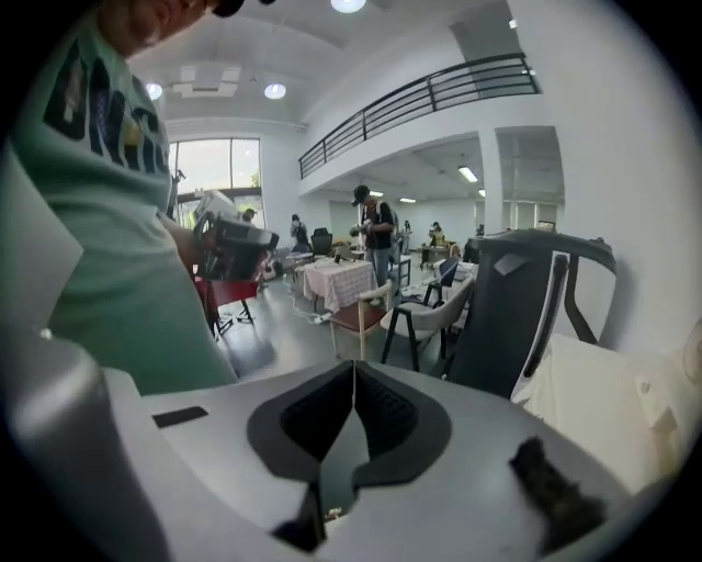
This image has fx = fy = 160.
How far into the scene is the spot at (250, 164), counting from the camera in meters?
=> 3.32 m
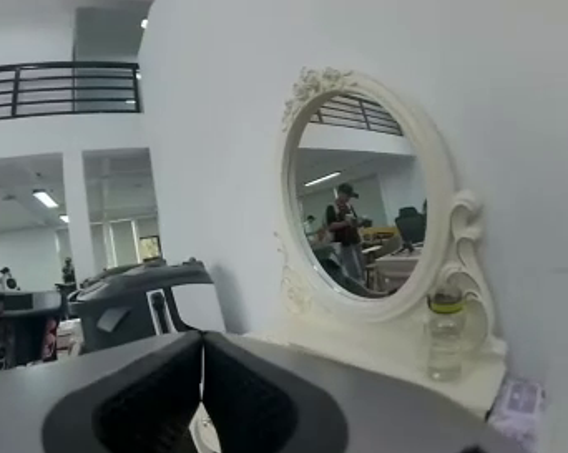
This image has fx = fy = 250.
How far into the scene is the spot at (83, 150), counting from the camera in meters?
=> 2.03 m
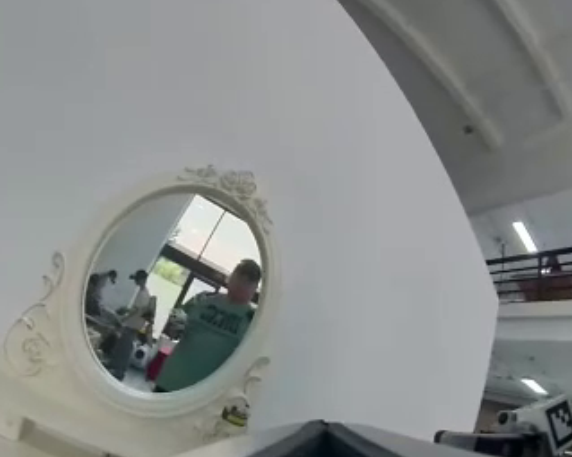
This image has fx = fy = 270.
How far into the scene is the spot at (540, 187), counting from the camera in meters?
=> 3.81 m
